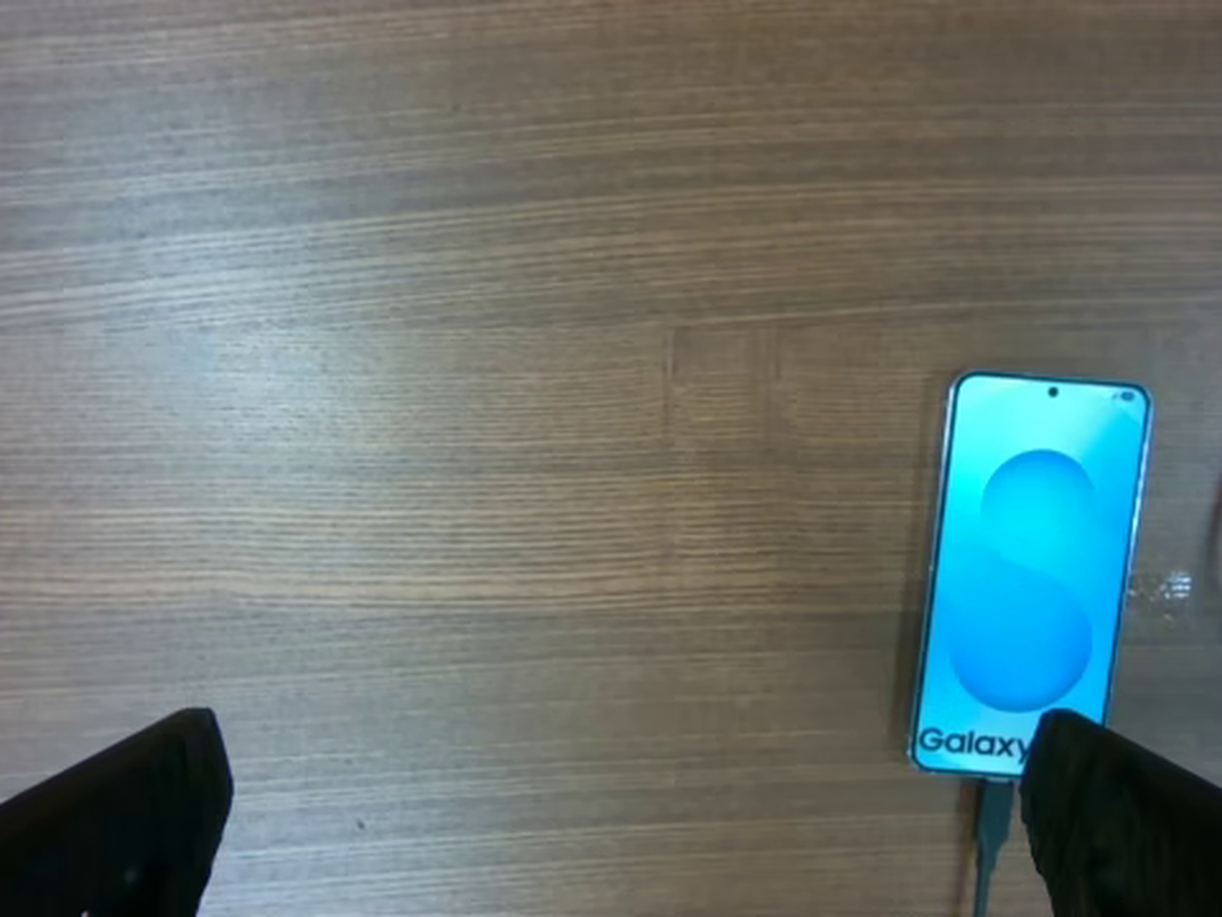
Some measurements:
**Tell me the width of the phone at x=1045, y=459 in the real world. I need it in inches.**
around 2.7in

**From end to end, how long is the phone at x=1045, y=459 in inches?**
around 5.6in

